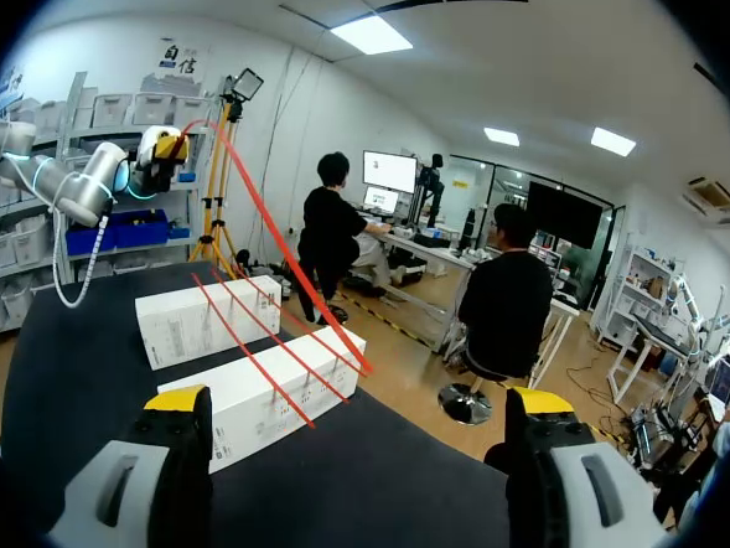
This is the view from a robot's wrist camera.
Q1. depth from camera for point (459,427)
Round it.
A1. ~1.2 m

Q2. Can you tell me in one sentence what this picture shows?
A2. A wide view of a lab-like room shows two white boxes on a dark surface, a robot arm to the left, and people in dark clothes sitting at desks in the background.

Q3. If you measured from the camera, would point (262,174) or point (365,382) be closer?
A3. point (365,382)

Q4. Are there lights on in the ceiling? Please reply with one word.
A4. Yes

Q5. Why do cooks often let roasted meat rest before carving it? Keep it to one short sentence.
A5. Resting helps the meat hold on to its juices when it is cut.

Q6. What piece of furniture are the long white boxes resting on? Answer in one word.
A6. Table

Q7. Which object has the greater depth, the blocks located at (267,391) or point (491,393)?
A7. point (491,393)

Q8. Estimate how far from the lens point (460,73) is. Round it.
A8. ~2.1 m

